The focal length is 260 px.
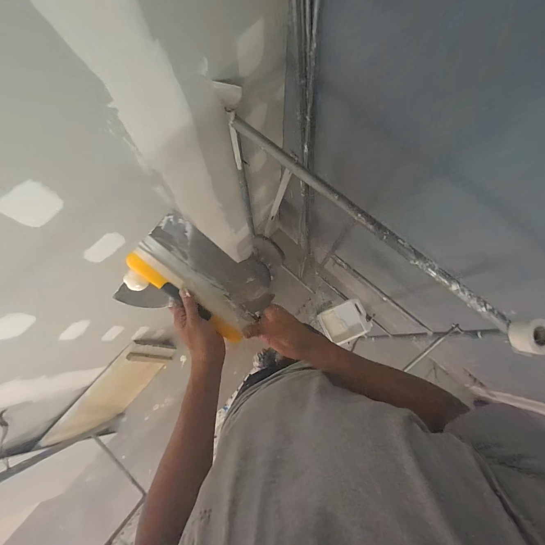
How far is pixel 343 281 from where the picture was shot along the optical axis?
2179mm

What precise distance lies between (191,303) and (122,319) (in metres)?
1.30

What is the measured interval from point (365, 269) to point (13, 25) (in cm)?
174.8

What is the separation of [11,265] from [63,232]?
0.702ft

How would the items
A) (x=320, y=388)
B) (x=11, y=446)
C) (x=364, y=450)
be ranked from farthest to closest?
(x=11, y=446), (x=320, y=388), (x=364, y=450)

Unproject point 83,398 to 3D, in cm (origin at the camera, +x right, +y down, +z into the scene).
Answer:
(-109.0, 72.6, 150.8)

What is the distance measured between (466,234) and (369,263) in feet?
2.06

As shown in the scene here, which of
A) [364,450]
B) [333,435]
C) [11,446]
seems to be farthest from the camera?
[11,446]

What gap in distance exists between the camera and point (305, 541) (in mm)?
200

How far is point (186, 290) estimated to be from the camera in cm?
44.6

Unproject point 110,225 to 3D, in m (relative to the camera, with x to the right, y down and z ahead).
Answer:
(-0.772, -0.224, 1.246)

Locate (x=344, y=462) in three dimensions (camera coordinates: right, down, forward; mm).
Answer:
(67, 178, 244)

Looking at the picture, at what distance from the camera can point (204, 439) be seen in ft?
1.40

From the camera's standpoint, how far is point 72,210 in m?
1.11

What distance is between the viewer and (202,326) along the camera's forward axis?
1.467 feet

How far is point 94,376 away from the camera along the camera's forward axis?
151.6cm

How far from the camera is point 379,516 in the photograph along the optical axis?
19.5 cm

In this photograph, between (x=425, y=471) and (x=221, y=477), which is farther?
(x=221, y=477)

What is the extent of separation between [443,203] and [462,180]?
0.471ft

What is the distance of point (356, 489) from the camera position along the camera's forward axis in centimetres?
21.7

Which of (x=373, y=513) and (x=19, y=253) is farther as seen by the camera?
(x=19, y=253)

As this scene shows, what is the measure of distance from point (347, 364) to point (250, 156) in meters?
1.15

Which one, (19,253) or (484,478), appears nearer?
(484,478)
